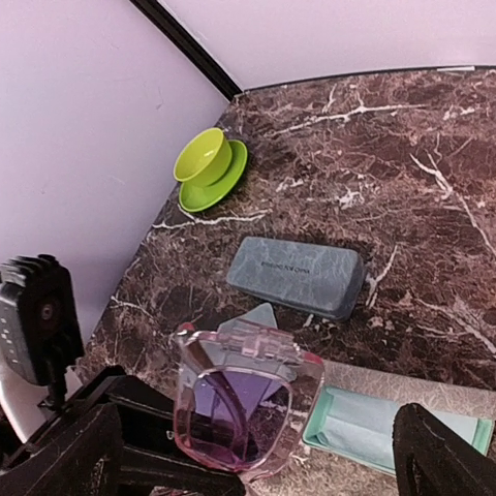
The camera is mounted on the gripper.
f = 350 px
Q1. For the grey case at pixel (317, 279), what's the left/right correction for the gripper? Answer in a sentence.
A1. The TCP must translate sideways to align with the grey case at pixel (317, 279), by 5.9 centimeters right.

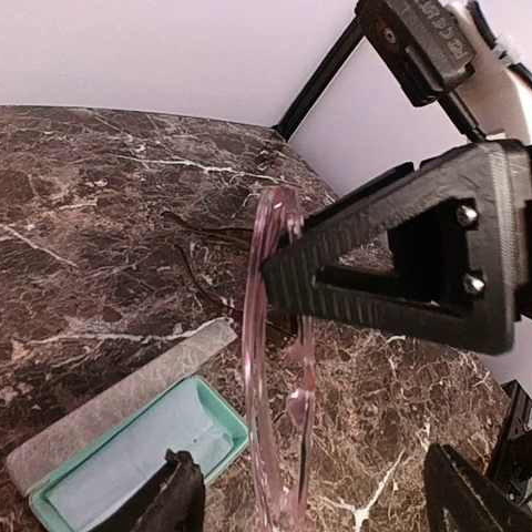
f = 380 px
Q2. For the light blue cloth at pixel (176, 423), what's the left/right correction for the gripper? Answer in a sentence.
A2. The TCP must translate sideways to align with the light blue cloth at pixel (176, 423), by 9.5 centimeters left.

